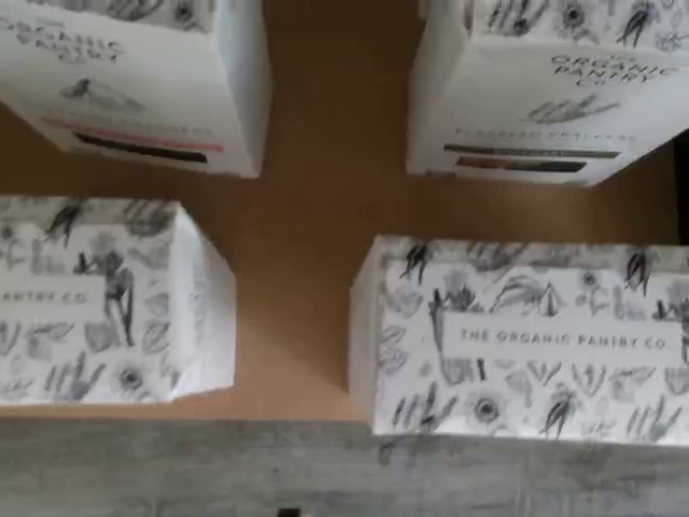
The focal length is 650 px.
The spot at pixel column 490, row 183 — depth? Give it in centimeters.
41.5
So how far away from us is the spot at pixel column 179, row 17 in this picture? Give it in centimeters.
23.7
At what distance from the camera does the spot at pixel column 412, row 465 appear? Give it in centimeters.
45.3
